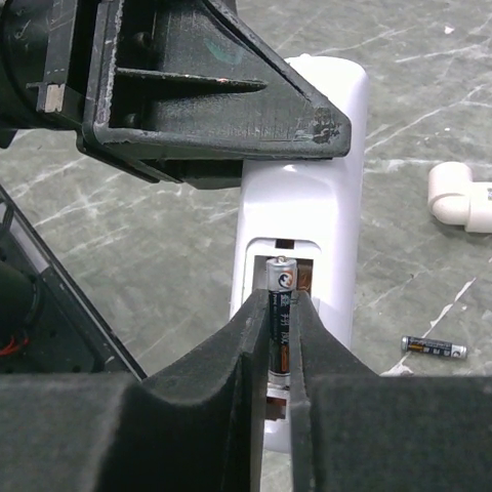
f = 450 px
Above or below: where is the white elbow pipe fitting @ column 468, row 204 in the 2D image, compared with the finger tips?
above

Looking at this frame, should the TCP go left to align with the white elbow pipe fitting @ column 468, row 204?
no

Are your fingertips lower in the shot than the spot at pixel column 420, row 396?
no

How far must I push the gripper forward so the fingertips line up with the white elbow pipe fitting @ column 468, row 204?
roughly 14.5 centimetres

